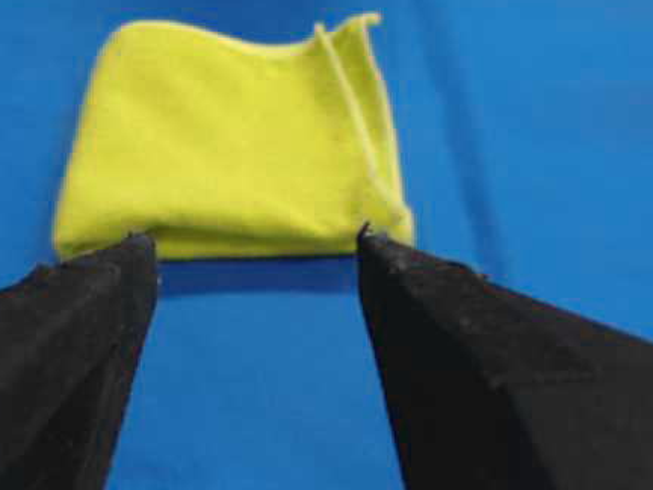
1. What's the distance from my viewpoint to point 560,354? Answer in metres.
Depth: 0.103 metres.
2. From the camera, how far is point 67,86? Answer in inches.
Approximately 19.2 inches.
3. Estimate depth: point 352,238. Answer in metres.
Depth: 0.400 metres.
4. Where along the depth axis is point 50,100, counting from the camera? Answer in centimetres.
Around 47.9 centimetres.
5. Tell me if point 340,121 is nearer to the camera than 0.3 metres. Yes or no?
No.
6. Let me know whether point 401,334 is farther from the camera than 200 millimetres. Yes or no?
No.
